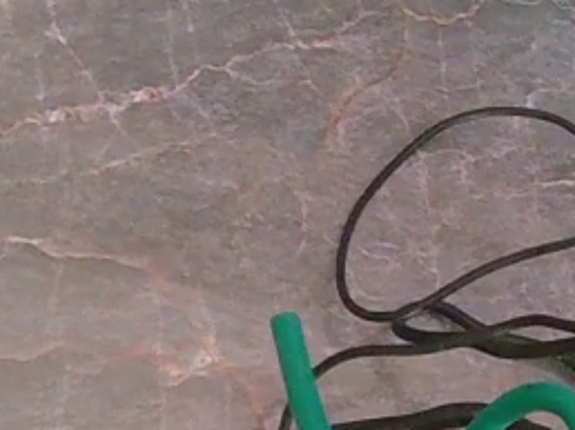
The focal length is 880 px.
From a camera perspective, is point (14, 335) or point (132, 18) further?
point (132, 18)

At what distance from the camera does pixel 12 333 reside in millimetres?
158

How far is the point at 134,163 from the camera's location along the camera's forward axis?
6.79 inches

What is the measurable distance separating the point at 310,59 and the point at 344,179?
27mm

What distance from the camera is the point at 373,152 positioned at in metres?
0.18

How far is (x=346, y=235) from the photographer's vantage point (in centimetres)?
17.4

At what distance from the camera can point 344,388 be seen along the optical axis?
0.17 meters

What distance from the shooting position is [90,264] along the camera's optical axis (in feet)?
0.54

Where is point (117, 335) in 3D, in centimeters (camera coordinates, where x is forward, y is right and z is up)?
(16.1, -3.0, -2.2)

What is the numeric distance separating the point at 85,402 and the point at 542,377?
0.293 ft

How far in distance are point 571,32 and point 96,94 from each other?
0.11 meters

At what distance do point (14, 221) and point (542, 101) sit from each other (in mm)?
114

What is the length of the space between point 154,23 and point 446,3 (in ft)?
0.21

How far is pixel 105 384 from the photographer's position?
0.16 metres

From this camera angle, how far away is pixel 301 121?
0.597 feet

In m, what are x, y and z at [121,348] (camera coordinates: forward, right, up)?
(0.160, -0.029, -0.024)

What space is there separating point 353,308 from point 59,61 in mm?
73

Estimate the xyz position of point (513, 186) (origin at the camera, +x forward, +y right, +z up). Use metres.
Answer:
(0.187, 0.049, 0.006)

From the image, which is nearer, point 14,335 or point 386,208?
point 14,335

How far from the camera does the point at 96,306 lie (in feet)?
0.53
